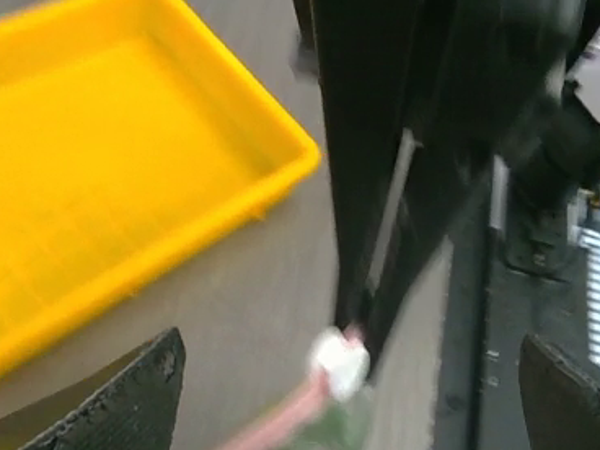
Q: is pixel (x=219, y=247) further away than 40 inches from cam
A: Nope.
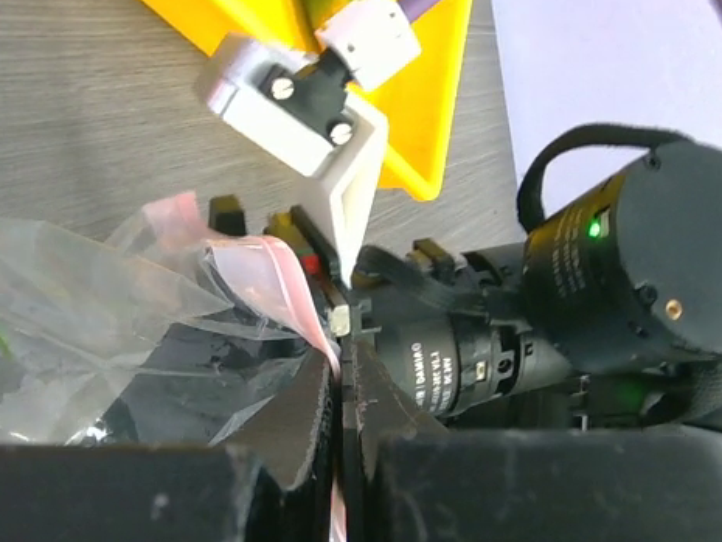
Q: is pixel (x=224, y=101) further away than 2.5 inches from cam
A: Yep.
